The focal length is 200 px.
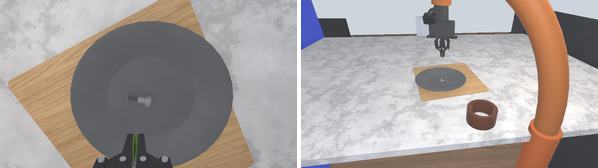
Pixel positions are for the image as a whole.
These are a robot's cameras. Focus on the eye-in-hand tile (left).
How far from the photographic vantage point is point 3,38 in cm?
28.3

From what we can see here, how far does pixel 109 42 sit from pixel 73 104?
10.4 cm

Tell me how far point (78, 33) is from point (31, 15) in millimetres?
66

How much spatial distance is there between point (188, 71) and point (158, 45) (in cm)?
5.6

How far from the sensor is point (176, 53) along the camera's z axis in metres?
0.28

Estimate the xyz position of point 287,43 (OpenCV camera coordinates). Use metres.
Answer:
(0.192, -0.055, 0.279)

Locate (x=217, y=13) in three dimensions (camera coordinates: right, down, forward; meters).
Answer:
(0.091, -0.093, 0.267)

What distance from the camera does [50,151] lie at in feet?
1.14

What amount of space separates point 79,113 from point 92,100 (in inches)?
0.98

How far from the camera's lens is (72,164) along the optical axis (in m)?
0.35

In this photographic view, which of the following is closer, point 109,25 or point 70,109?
point 109,25

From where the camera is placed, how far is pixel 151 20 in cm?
27.0

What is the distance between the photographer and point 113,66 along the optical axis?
0.935 feet

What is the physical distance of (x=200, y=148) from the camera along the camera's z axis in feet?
1.02

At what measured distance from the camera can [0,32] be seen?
0.920 ft

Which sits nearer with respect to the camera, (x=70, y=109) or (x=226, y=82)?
(x=226, y=82)

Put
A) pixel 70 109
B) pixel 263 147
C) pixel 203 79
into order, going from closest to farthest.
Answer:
pixel 203 79
pixel 70 109
pixel 263 147

